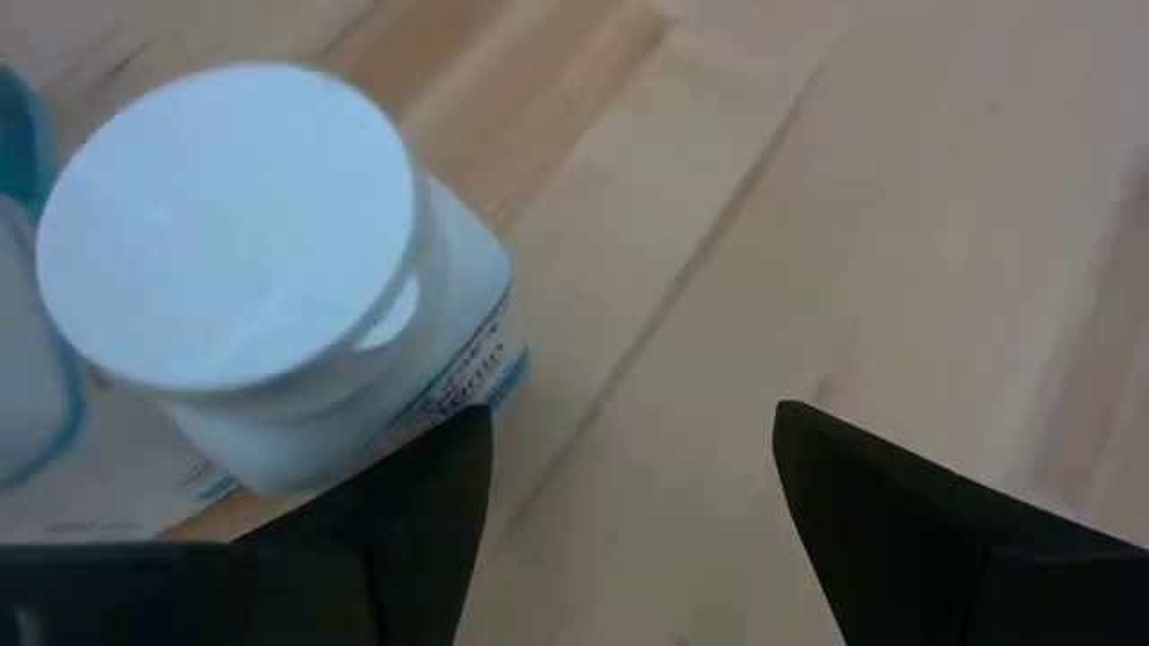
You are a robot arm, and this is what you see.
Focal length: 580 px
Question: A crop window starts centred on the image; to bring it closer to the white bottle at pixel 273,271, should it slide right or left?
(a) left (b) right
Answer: (a)

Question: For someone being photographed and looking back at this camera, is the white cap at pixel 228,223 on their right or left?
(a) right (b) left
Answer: (a)

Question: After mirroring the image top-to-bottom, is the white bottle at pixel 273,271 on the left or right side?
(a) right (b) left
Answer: (b)

